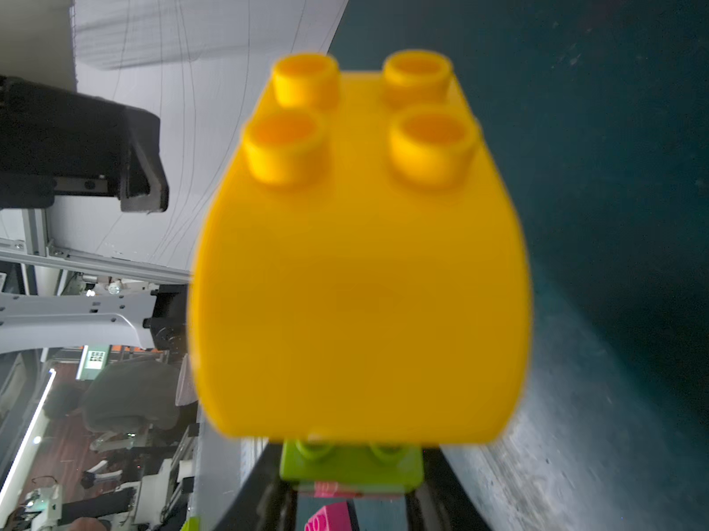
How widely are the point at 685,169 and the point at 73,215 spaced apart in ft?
2.952

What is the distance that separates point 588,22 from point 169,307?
0.485 m

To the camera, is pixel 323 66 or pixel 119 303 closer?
pixel 323 66

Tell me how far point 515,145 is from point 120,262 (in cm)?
88.2

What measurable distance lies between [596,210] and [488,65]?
12.1cm

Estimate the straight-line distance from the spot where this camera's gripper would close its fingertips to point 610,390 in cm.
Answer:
10.2

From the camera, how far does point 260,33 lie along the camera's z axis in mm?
487

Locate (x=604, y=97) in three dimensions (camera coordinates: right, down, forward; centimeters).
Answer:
(11.4, -7.2, 14.0)

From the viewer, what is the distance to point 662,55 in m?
0.126

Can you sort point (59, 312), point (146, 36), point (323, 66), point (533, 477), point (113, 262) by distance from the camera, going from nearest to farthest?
point (323, 66) < point (533, 477) < point (59, 312) < point (146, 36) < point (113, 262)

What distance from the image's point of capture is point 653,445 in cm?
10.6

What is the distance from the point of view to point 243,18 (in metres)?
0.469

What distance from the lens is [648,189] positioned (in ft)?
0.396

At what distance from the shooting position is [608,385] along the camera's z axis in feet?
0.388

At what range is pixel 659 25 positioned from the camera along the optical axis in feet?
0.421

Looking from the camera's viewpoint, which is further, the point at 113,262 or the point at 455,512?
the point at 113,262

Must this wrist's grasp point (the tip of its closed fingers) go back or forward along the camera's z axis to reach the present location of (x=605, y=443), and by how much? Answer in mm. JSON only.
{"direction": "forward", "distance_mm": 20}

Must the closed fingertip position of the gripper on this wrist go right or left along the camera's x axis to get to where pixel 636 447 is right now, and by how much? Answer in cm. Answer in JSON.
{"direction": "right", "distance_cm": 10.2}

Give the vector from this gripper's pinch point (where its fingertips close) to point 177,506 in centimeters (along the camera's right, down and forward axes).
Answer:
(-44.6, 51.9, 64.6)

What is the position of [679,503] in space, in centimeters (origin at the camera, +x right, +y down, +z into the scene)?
(10.2, 7.0, 9.9)

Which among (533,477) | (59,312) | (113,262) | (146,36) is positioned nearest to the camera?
(533,477)

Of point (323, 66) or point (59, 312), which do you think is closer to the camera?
point (323, 66)

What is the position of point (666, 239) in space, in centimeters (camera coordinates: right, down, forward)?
(11.4, -0.9, 11.4)

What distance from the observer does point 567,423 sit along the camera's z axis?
12.6 cm

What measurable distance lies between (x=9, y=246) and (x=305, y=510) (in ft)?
2.740

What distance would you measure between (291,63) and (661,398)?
15.1 cm

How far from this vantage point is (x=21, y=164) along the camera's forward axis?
0.524 ft
